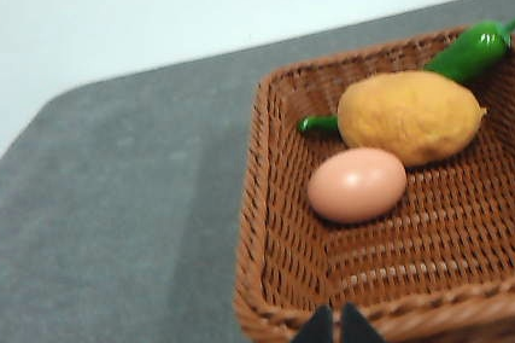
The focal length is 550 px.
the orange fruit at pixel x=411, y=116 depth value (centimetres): 33.5
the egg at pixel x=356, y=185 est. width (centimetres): 5.9
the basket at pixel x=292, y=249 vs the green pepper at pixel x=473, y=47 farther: green pepper
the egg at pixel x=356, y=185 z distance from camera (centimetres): 30.8
